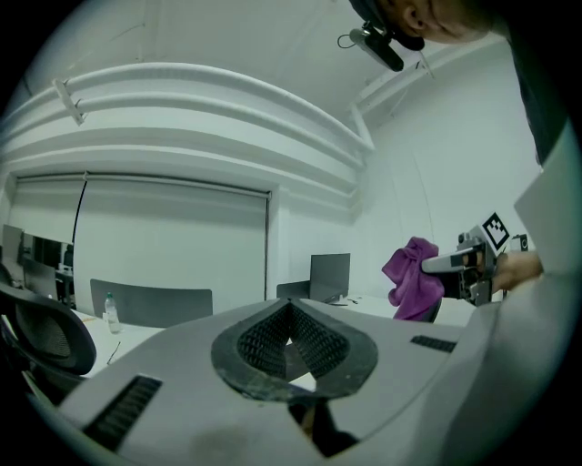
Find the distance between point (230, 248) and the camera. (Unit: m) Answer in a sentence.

Looking through the camera, point (230, 248) is about 1.04 m away.

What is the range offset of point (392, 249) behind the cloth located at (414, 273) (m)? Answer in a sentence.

Along the optical axis, point (392, 249) is offset behind the cloth located at (414, 273) by 1.03 m.

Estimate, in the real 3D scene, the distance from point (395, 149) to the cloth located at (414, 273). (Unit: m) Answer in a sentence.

Point (395, 149) and the cloth located at (414, 273) sit about 1.79 m from each other.

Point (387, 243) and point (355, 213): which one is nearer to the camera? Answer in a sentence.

In the comparison between point (387, 243) and point (355, 213), the closer to the camera is point (387, 243).

